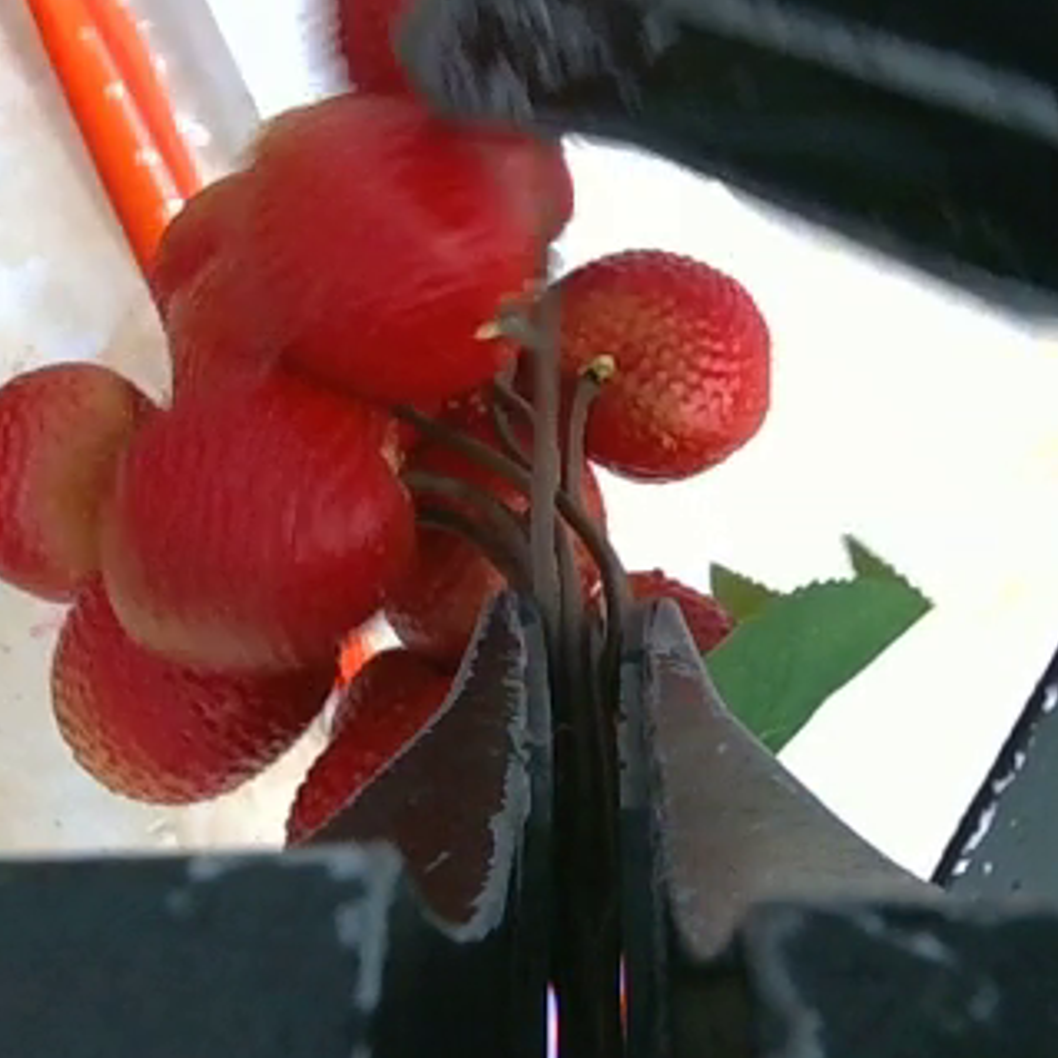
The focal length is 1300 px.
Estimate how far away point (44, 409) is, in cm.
18.2
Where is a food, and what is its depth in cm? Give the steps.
Pixel: (31, 462)
Edge pixels: (0, 576), (76, 363)
Size in pixels = √((76 - 0)² + (576 - 363)²) = 226 px
Actual size ≈ 3.2 cm
Distance = focal length × actual size / size in pixels = 1300 × 3.2 / 226 = 18.4 cm
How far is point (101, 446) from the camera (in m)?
0.182
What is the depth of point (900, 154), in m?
0.113
